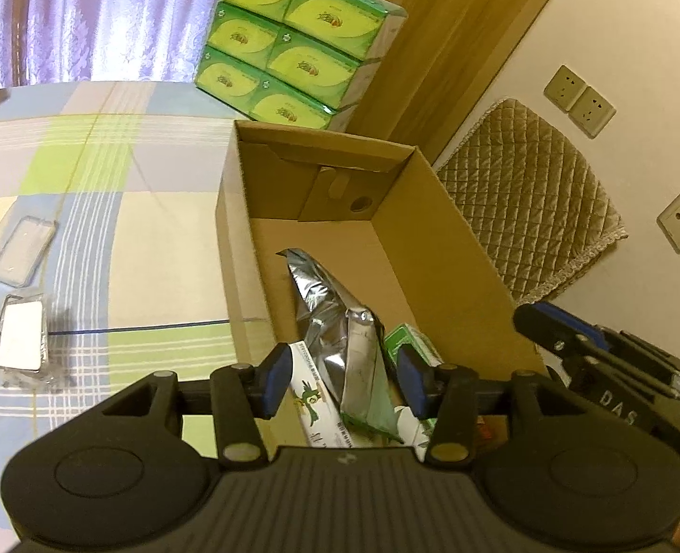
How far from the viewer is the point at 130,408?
0.250 feet

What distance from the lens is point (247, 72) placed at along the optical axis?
46.4 centimetres

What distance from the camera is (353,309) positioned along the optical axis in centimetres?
27.3

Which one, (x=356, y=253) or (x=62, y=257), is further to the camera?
(x=356, y=253)

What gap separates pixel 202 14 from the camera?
1001mm

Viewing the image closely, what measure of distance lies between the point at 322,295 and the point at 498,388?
0.687 ft

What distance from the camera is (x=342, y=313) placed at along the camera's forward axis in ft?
0.901

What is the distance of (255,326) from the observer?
0.213 m

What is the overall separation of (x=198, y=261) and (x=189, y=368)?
0.377 ft

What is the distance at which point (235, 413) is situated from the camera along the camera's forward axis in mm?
76

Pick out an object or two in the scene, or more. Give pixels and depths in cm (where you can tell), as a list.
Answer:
- open cardboard box [449, 271]: 35.6 cm
- crumpled silver foil pouch [320, 294]: 29.3 cm
- quilted chair [529, 199]: 64.8 cm
- small green box [409, 336]
- green bird [314, 398]: 25.1 cm

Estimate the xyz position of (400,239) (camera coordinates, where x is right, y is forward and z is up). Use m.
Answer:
(0.074, 0.426, 0.045)

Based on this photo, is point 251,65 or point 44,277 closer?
point 44,277

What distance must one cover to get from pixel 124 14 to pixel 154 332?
1345 mm

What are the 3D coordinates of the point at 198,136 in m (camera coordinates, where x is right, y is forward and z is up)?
(-0.203, 0.450, 0.198)

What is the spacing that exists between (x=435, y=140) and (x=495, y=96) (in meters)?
0.209

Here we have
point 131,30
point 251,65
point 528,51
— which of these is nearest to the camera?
point 251,65

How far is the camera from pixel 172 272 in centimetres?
32.5
